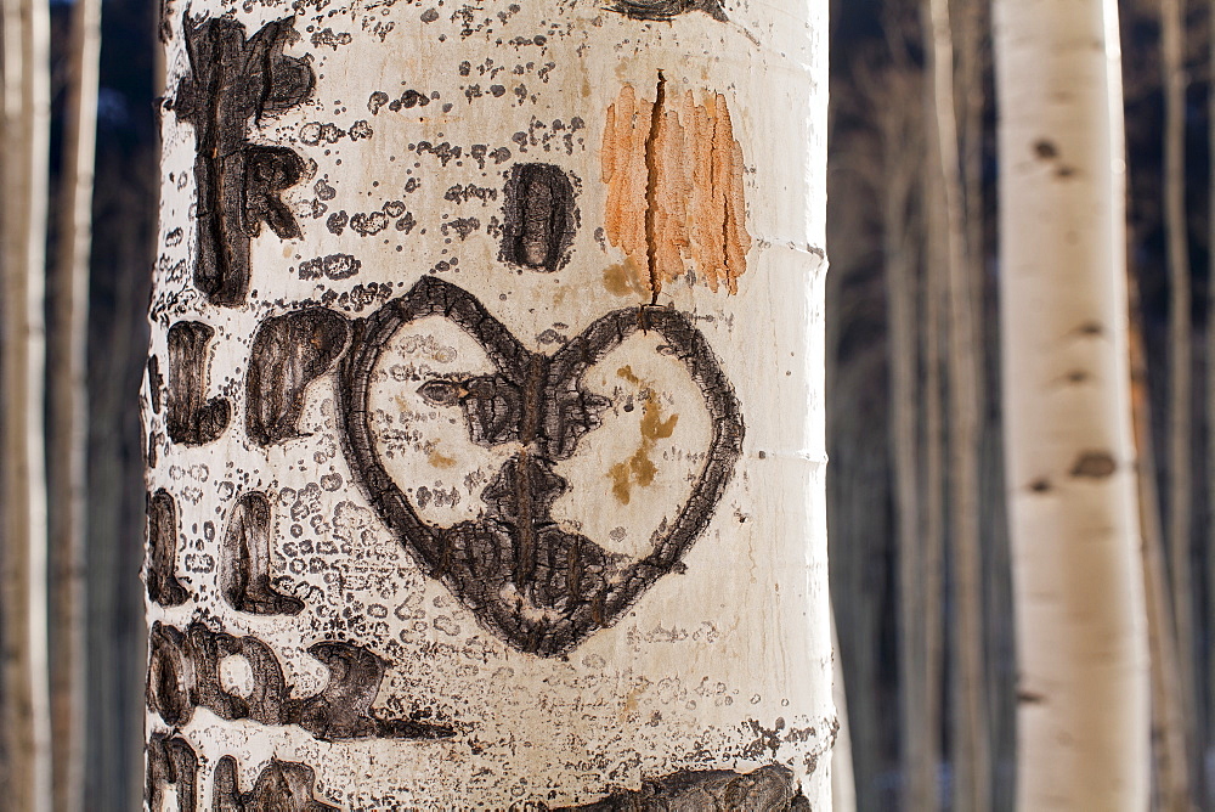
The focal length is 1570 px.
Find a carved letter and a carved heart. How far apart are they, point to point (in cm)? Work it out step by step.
Carved letter: pixel (229, 151), depth ~ 67.7 cm
Carved heart: pixel (521, 495), depth ~ 63.9 cm
Gap across the image ~ 19.5 cm
Depth gap = 67.7 - 63.9 = 3.8 cm
Straight-line distance = sqrt(gap across the image**2 + depth gap**2) = sqrt(19.5**2 + 3.8**2) = 19.9 cm
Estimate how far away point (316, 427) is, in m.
0.65
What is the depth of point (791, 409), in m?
0.69
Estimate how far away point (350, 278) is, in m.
0.65
